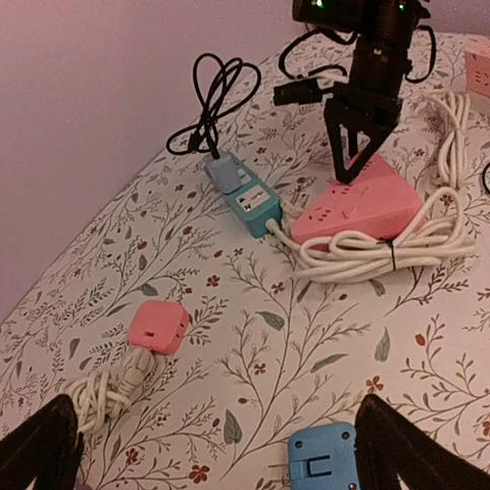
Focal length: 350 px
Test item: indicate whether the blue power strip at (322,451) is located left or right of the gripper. Right.
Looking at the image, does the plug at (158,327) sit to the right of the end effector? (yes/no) no
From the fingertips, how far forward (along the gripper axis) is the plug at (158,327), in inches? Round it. 9 in forward.
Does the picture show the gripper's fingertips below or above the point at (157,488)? Above.
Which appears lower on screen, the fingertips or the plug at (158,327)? The fingertips.
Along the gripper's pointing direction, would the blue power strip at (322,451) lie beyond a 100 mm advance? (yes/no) no
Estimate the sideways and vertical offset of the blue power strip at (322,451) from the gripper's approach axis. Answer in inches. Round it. 3 in right, 6 in down.
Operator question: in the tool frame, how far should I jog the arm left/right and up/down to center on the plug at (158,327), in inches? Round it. 2 in left, 6 in down.
